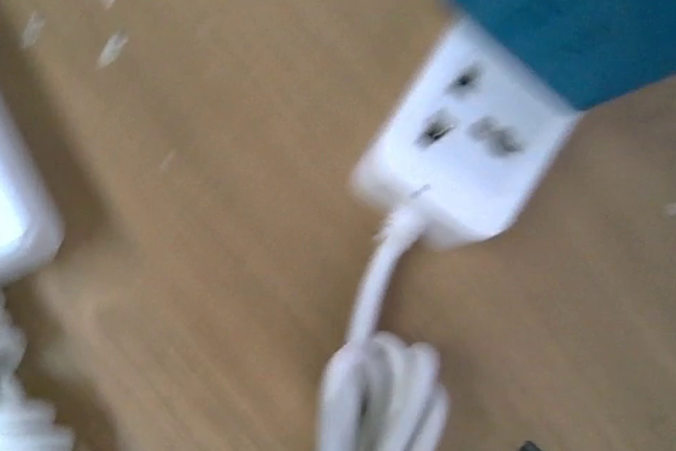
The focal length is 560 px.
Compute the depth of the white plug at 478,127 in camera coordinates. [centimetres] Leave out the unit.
17.5
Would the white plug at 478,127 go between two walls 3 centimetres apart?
nope
